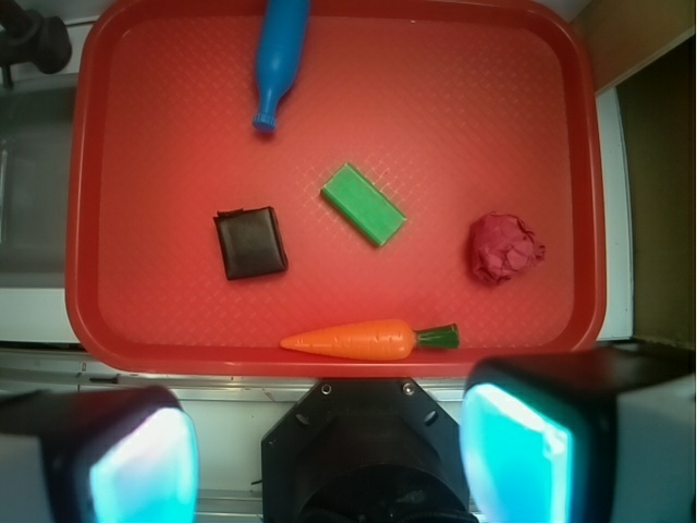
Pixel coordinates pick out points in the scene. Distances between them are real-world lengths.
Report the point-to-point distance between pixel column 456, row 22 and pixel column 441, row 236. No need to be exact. approx. 178 mm
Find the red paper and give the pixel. column 505, row 247
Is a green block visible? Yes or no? yes
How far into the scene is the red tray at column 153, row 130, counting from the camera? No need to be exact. approx. 266 mm
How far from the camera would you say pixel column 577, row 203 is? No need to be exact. approx. 270 mm
